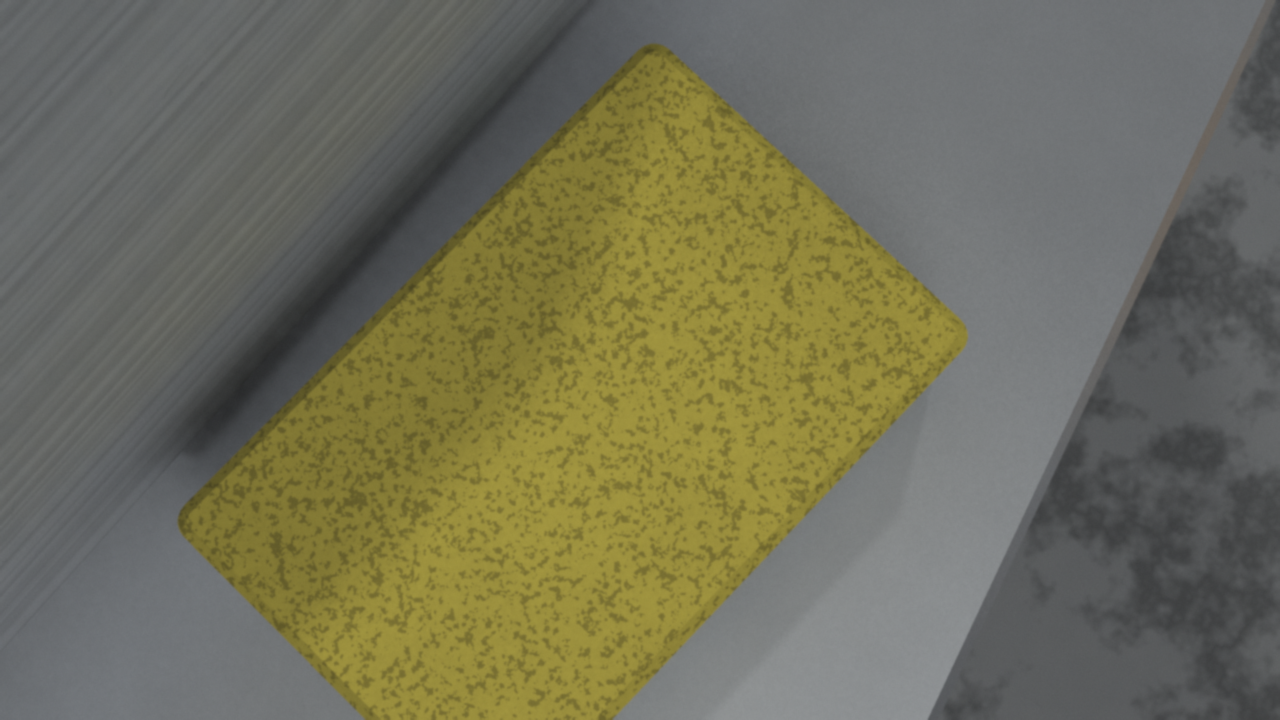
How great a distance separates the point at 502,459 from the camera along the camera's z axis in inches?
10.75

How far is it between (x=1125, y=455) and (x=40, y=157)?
0.843 metres

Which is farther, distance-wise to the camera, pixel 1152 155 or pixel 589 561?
pixel 1152 155

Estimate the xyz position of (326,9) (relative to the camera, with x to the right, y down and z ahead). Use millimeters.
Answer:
(-39, -44, 220)

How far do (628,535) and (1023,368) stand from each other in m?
0.082

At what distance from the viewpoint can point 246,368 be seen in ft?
0.992

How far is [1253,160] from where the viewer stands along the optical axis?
38.64 inches

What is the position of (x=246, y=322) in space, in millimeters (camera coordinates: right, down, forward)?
(-63, -6, 284)

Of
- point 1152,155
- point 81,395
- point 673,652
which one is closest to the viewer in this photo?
point 81,395

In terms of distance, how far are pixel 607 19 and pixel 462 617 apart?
0.113 metres

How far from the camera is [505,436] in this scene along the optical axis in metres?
0.274

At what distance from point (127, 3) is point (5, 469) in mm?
89

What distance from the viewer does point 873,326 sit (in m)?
0.276

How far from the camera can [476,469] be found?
0.273 meters

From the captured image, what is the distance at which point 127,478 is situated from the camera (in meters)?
0.290

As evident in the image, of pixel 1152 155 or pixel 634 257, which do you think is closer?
pixel 634 257

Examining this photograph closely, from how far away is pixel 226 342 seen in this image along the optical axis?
0.927 feet

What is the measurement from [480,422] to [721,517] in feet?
0.132

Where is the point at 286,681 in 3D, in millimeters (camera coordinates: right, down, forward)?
(-60, 55, 300)

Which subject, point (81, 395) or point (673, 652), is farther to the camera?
point (673, 652)

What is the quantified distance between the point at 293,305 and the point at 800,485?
0.303ft

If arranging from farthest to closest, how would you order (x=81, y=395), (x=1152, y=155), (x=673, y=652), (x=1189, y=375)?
(x=1189, y=375)
(x=1152, y=155)
(x=673, y=652)
(x=81, y=395)

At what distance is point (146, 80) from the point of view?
0.193 meters
